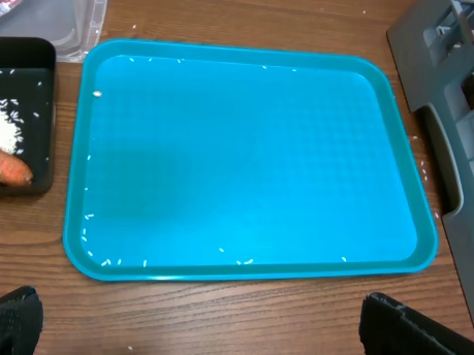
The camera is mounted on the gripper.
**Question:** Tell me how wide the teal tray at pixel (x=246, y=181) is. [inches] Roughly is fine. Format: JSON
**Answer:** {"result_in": 16}

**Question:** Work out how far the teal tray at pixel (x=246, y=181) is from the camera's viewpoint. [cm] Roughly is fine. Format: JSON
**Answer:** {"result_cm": 39}

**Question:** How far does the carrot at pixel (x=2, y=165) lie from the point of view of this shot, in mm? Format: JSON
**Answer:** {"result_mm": 327}

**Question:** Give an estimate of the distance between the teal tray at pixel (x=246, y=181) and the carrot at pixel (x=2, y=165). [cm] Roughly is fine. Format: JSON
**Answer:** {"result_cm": 26}

